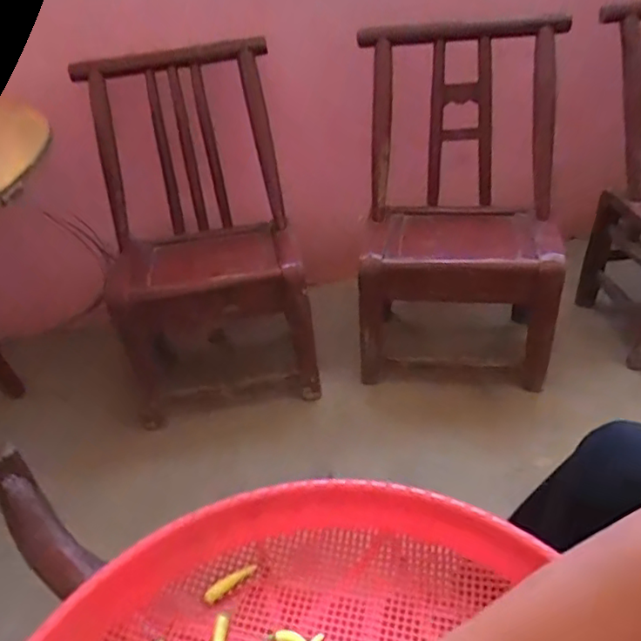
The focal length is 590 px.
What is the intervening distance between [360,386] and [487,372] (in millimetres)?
258

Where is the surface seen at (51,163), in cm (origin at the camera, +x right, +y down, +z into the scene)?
(-52.2, -30.5, 113.6)

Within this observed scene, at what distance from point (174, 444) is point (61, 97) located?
2.266 feet

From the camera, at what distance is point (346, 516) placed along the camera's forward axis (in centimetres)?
50.5

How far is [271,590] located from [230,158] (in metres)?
0.945

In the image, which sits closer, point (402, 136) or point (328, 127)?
point (328, 127)

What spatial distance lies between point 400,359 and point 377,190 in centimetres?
35.0

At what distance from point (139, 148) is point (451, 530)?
102.0 centimetres

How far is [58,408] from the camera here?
122.6cm

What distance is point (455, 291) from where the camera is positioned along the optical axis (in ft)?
3.544

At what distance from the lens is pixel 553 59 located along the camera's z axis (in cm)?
115.1

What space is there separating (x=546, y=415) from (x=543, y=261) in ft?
0.937

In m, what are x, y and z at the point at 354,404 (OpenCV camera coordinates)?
(0.068, 0.171, 1.193)

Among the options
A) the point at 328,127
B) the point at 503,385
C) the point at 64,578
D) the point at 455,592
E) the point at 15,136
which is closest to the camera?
the point at 455,592

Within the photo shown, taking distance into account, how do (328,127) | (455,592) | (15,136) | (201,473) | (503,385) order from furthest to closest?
1. (328,127)
2. (503,385)
3. (201,473)
4. (15,136)
5. (455,592)

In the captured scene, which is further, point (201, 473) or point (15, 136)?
point (201, 473)

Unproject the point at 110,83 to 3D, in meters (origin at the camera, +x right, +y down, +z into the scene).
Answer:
(-0.403, -0.454, 1.121)

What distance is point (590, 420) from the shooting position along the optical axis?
106.5 centimetres

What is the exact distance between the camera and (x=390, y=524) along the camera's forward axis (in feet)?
1.633

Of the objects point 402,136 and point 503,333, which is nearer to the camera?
point 503,333

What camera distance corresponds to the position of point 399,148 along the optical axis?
150.9cm

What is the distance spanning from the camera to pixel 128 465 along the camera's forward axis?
3.478 feet

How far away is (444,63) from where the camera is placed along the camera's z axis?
115.1 centimetres
